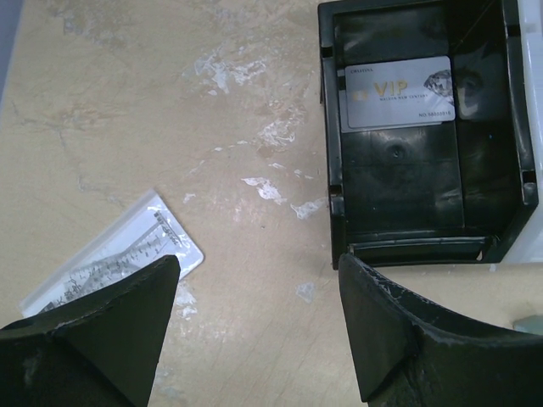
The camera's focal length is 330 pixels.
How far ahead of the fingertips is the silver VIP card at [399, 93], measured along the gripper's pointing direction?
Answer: 17.1 centimeters
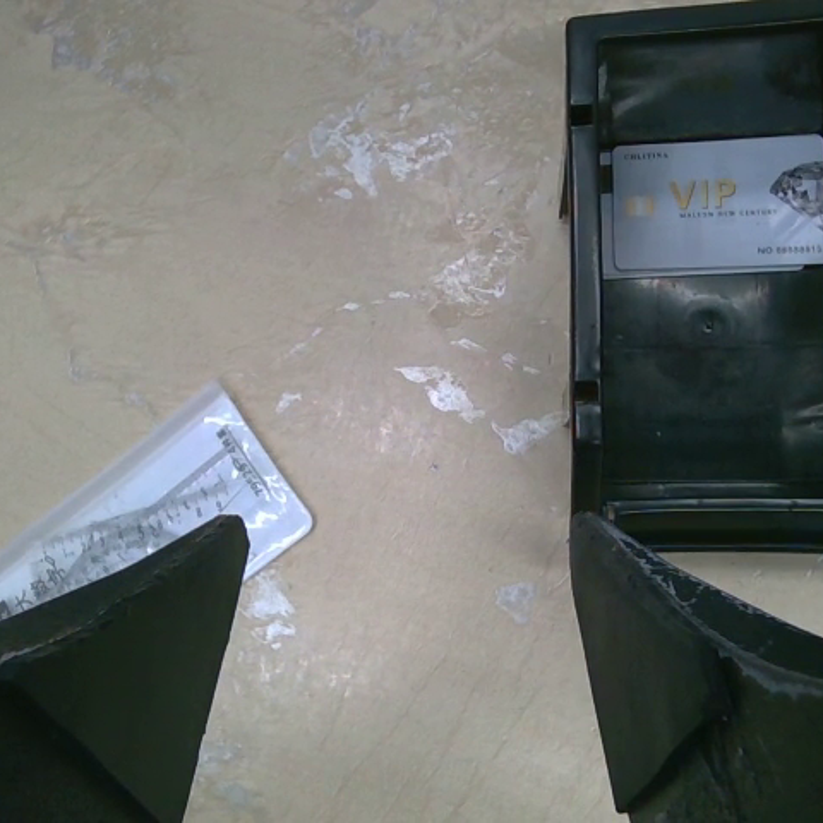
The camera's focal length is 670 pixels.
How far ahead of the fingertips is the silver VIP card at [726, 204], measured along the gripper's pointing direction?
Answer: 16.7 centimeters
